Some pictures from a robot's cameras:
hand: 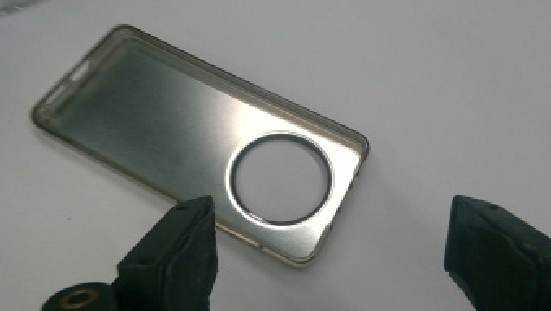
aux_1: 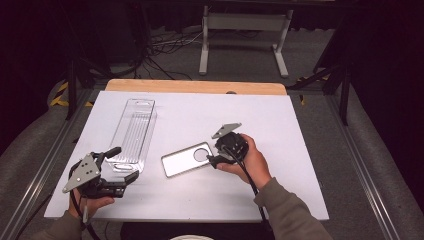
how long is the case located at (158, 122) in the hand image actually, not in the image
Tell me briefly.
Somewhere around 17.2 centimetres.
